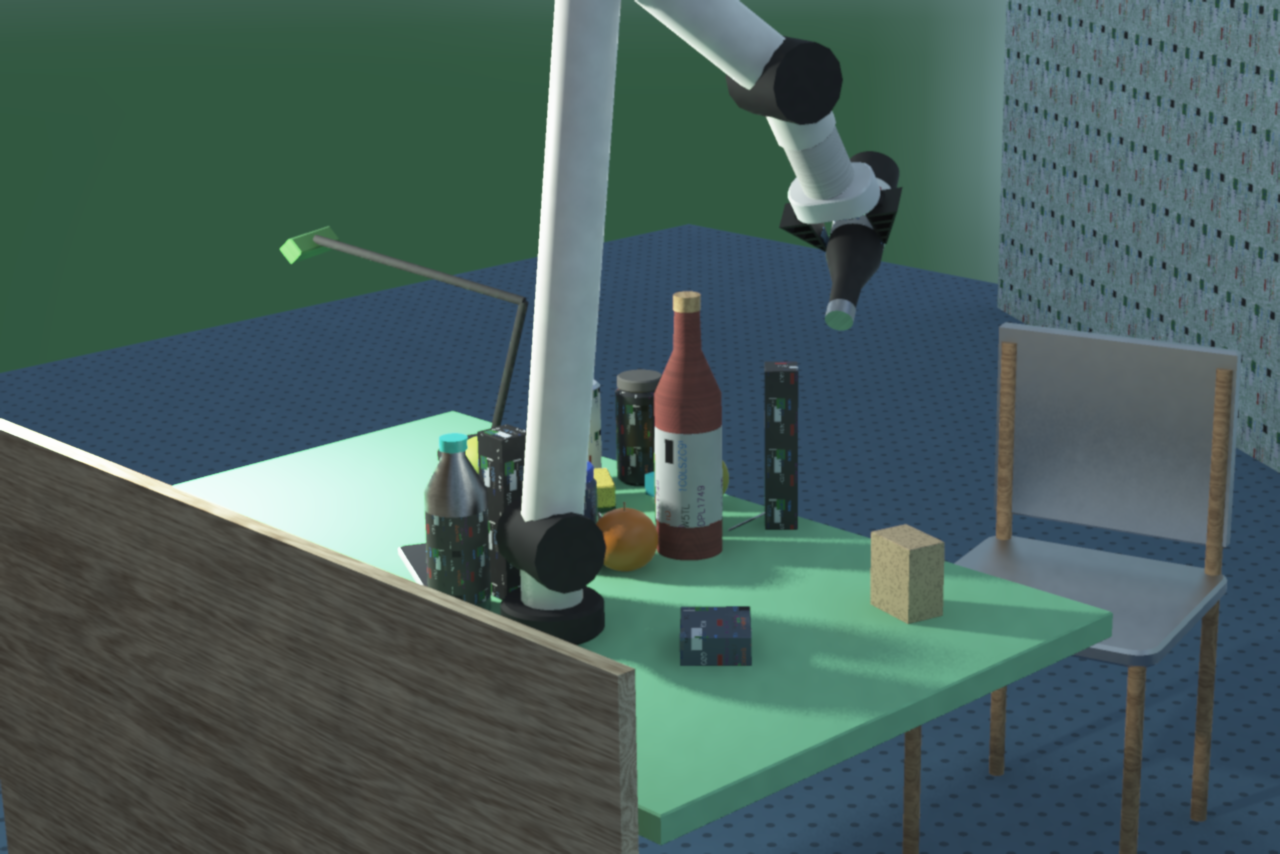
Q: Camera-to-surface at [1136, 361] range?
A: 3.87 m
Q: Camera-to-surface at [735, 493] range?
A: 5.79 m
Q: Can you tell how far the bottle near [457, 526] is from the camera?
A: 2.41 m
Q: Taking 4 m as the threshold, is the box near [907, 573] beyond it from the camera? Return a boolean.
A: false
